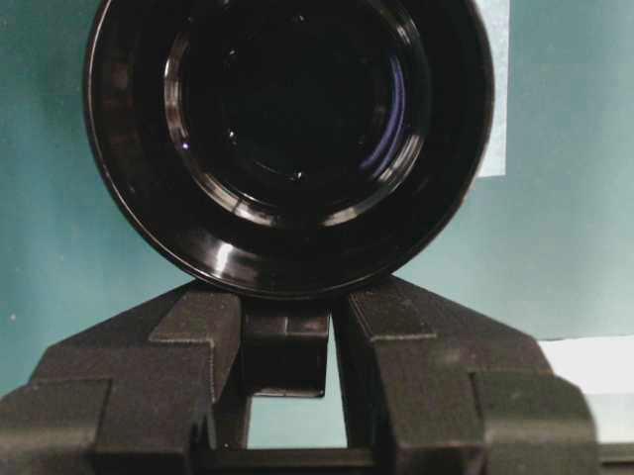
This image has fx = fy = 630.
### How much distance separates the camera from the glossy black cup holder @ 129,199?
133 millimetres.

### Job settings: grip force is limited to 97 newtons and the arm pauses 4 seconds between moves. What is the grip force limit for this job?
The grip force limit is 97 newtons.

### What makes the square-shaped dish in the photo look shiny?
It's round, not square; light reflects off it.

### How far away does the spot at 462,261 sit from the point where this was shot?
181 millimetres.

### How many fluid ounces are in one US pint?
16 fluid ounces

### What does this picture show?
A gripper's dark jaws reach toward a shiny, round, dish-like object on a teal surface, with white patches at the right.

